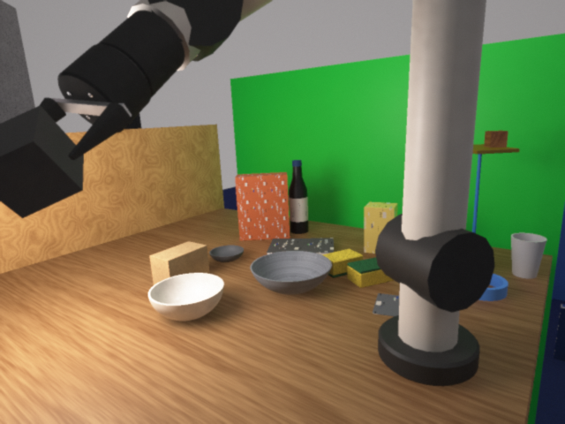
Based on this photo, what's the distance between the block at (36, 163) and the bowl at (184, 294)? 51.3 cm.
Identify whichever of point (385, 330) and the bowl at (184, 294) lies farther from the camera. The bowl at (184, 294).
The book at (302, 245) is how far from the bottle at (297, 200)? 16.9 cm.
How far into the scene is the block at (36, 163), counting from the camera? 32.1 cm.
